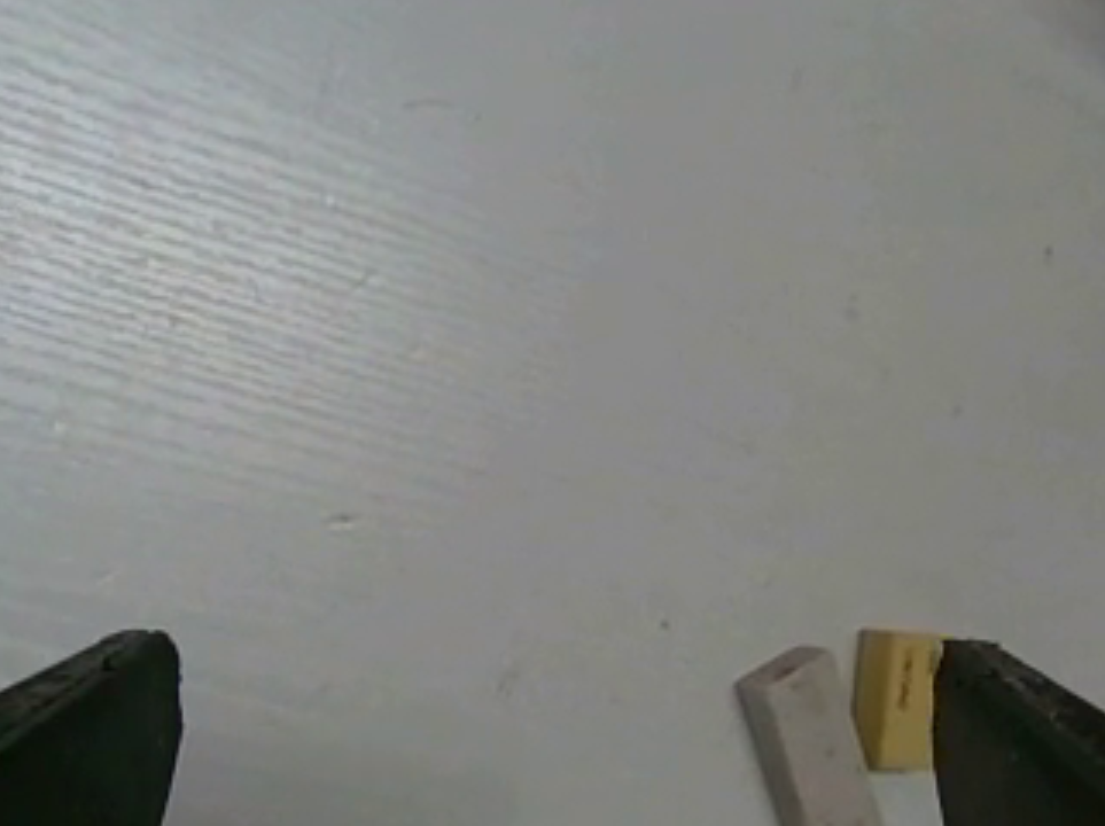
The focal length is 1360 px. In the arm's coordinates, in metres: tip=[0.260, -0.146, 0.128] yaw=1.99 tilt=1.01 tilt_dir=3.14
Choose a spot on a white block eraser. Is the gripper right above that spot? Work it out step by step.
White block eraser: at (814, 772)
Going straight down, the gripper lands at: (223, 608)
Offset right in the picture ≈ 0.131 m
Offset up in the picture ≈ -0.041 m
Picture right, in the arm's axes = (cos(yaw), sin(yaw)) = (cos(1.99), sin(1.99)) = (-0.407, 0.913)
Picture up, in the arm's axes = (-sin(yaw), cos(yaw)) = (-0.913, -0.407)
Move = offset right * picture right + offset up * picture up = 0.131 * (-0.407, 0.913) + (-0.041) * (-0.913, -0.407) = (-0.016, 0.136) m
Target = tip + move = (0.260, -0.146) + (-0.016, 0.136) = (0.244, -0.010) m
Distance to move = sqrt((-0.016)^2 + 0.136^2) = 0.137 m
Lined up (within 0.02 m)? 0.137 >= 0.02, so no
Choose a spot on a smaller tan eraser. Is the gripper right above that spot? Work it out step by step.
Smaller tan eraser: at (900, 700)
Going straight down, the gripper lands at: (223, 608)
Offset right in the picture ≈ 0.156 m
Offset up in the picture ≈ -0.027 m
Picture right, in the arm's axes = (cos(yaw), sin(yaw)) = (cos(1.99), sin(1.99)) = (-0.407, 0.913)
Picture up, in the arm's axes = (-sin(yaw), cos(yaw)) = (-0.913, -0.407)
Move = offset right * picture right + offset up * picture up = 0.156 * (-0.407, 0.913) + (-0.027) * (-0.913, -0.407) = (-0.039, 0.153) m
Target = tip + move = (0.260, -0.146) + (-0.039, 0.153) = (0.221, 0.007) m
Distance to move = sqrt((-0.039)^2 + 0.153^2) = 0.158 m
Lined up (within 0.02 m)? 0.158 >= 0.02, so no
